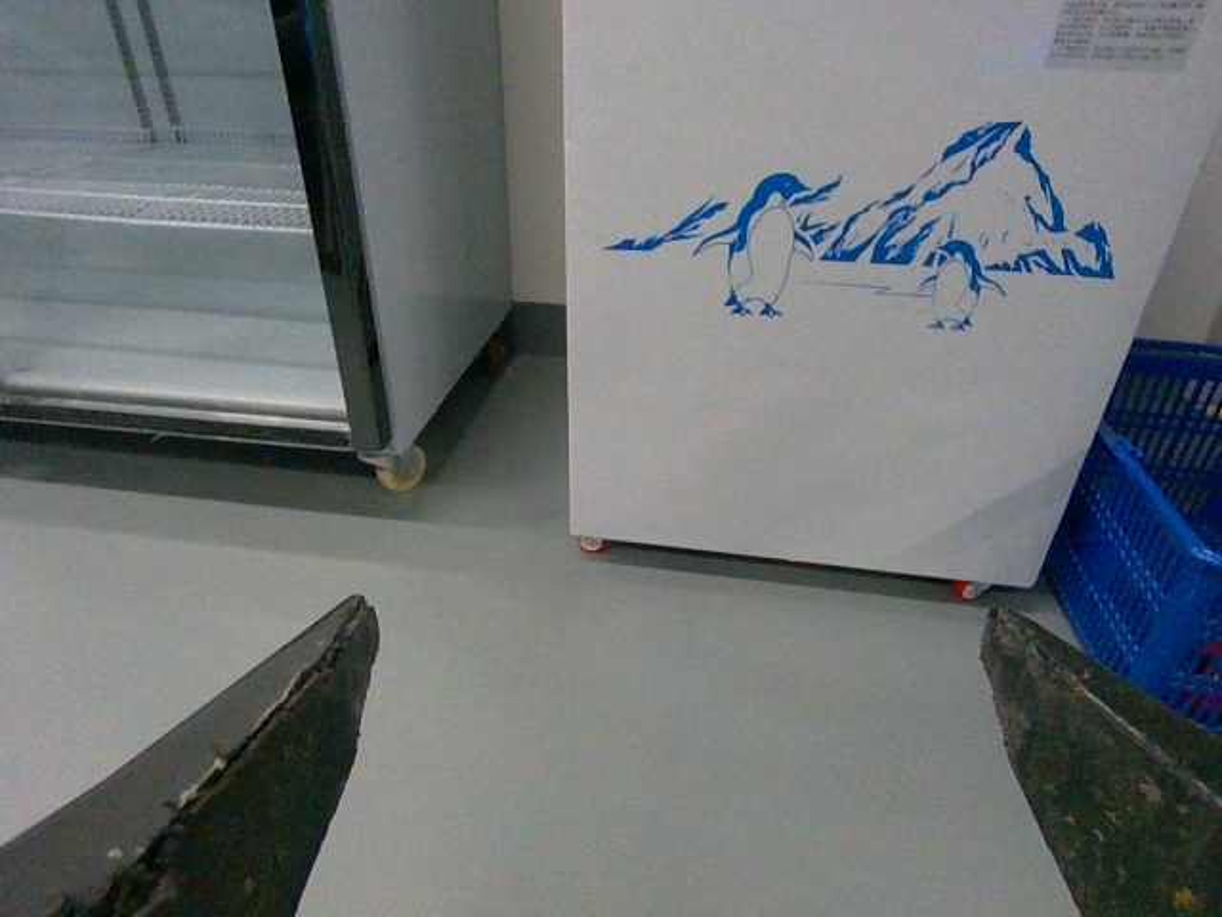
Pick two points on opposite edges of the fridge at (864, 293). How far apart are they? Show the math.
Actual size ≈ 49.1 cm
Edges: (568, 293), (1148, 293)
Apparent size = 1148 - 568 = 580 px
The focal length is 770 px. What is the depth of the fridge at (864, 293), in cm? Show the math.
Depth = focal length × actual size / apparent size = 770 × 49.1 / 580 = 65.2 cm
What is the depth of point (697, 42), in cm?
58.4
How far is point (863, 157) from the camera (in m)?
0.601
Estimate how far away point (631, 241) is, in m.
0.677
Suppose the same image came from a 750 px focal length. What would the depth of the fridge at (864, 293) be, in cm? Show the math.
Depth = focal length × actual size / apparent size = 750 × 49.1 / 580 = 63.5 cm
